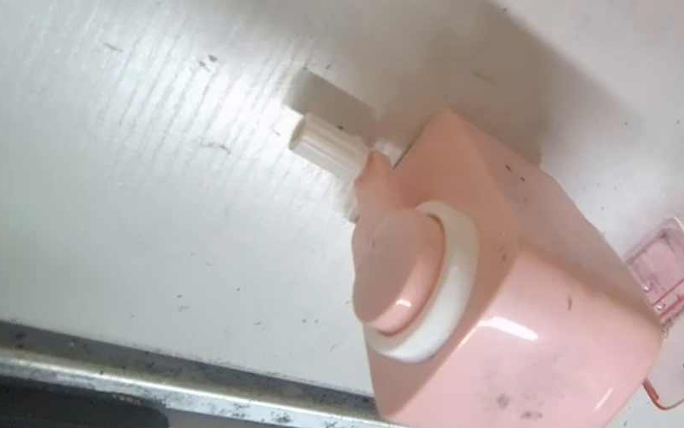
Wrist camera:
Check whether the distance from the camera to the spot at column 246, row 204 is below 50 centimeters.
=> yes
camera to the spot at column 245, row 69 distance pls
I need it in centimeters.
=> about 16.7 centimeters
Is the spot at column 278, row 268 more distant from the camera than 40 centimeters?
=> no
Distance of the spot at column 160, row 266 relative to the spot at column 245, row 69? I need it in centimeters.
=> about 6.4 centimeters
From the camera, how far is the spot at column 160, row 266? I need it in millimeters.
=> about 197 millimeters
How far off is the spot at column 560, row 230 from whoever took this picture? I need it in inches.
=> about 5.5 inches
